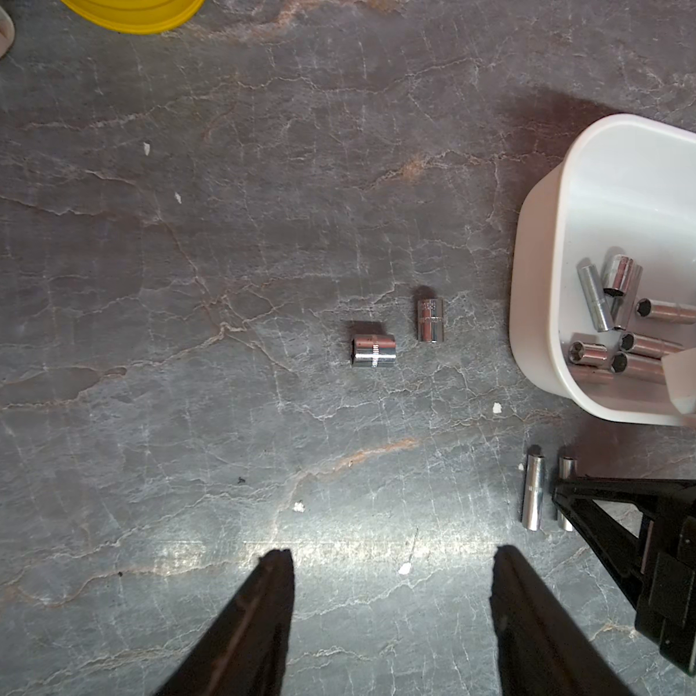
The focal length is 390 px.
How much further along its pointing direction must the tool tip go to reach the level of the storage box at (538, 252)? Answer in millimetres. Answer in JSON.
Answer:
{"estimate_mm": 171}
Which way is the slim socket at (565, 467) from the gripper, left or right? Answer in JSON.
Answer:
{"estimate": "right"}
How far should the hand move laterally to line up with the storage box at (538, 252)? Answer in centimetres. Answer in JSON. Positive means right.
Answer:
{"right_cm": 8.8}
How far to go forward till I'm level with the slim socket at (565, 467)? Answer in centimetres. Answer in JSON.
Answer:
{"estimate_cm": 15.4}
